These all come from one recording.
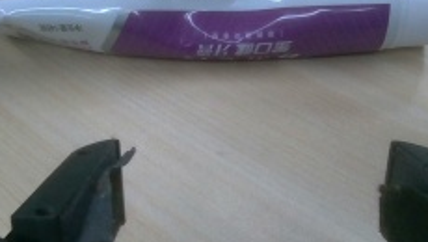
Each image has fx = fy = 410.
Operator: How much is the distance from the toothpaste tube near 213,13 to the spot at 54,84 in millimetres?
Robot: 75 millimetres.
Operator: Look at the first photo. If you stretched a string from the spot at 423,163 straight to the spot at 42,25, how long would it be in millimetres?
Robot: 141 millimetres.
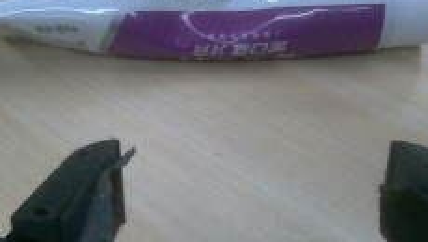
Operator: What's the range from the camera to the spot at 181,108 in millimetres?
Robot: 163 millimetres.
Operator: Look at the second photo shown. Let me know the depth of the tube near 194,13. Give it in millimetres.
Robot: 157 millimetres.
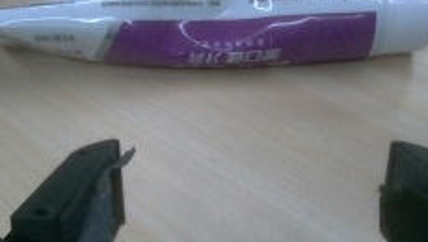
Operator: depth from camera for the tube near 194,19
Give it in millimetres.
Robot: 160 millimetres.
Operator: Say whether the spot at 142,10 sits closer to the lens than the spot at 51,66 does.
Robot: Yes.
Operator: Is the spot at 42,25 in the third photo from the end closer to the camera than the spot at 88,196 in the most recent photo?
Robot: No.
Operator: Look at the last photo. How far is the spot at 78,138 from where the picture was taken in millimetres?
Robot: 163 millimetres.
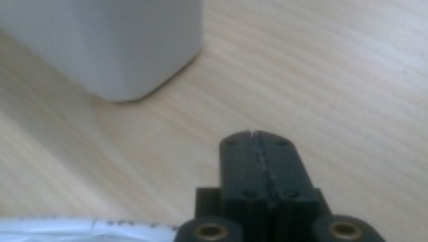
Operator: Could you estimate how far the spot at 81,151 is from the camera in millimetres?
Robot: 179 millimetres.
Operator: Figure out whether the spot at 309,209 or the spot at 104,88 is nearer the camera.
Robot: The spot at 309,209.
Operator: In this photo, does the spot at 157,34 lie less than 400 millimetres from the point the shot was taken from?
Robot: Yes.
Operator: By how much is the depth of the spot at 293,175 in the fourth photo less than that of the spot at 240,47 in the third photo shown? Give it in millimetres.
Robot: 76 millimetres.
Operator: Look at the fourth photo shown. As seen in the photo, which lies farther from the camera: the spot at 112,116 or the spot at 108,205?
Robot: The spot at 112,116.
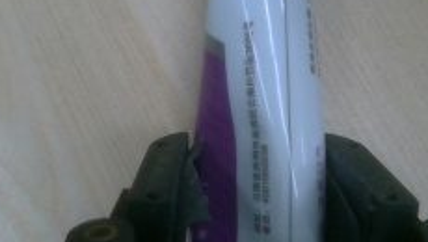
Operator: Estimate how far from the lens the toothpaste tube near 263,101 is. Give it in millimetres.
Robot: 85 millimetres.
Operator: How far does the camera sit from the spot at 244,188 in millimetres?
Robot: 87 millimetres.
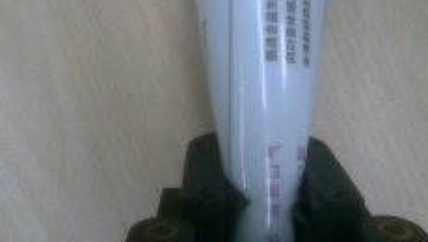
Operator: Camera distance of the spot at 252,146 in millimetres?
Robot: 79 millimetres.
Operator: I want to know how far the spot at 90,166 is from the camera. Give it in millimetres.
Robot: 119 millimetres.
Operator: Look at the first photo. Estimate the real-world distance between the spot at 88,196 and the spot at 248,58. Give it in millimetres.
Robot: 108 millimetres.
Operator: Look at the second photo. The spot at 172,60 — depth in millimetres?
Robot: 177 millimetres.
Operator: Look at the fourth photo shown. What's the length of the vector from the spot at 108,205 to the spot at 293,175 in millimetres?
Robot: 100 millimetres.
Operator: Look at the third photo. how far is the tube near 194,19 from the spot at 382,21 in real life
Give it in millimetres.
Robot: 72 millimetres.
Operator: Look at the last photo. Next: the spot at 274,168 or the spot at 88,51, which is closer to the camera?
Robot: The spot at 274,168.
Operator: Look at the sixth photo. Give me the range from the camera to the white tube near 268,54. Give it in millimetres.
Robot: 76 millimetres.
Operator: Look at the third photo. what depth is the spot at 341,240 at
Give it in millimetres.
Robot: 131 millimetres.
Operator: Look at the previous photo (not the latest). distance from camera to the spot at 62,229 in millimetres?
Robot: 118 millimetres.
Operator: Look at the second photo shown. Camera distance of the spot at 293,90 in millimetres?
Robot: 163 millimetres.
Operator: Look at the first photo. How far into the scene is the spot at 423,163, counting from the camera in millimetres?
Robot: 82 millimetres.
